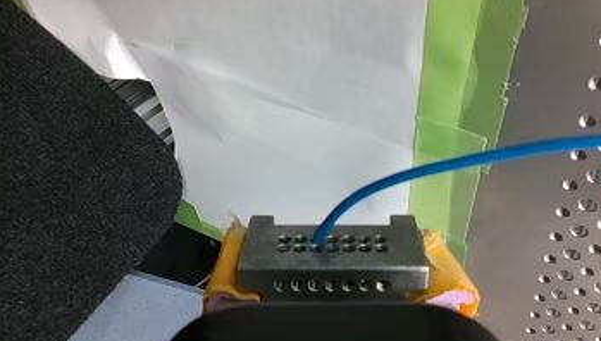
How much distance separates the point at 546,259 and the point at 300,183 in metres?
0.178

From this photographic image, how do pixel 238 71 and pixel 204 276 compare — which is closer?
pixel 238 71

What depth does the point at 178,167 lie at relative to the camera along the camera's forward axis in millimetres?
509

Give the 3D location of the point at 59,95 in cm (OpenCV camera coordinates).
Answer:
(-20.5, -6.4, 45.4)

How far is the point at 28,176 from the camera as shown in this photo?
0.427m

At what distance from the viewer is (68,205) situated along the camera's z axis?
446 mm

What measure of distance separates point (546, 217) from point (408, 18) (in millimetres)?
132

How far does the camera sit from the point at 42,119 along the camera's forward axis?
44.2cm

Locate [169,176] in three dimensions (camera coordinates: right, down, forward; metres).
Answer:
(-0.125, 0.006, 0.503)

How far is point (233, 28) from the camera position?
339 mm

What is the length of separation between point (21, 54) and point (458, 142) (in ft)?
1.213

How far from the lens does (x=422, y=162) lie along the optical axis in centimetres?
30.2

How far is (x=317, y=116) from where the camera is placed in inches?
13.17

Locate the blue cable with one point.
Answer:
(472, 161)

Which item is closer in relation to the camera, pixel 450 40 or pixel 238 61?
pixel 450 40

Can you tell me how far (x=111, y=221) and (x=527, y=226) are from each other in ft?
1.134

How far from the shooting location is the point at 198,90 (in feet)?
1.356

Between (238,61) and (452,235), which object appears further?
(238,61)
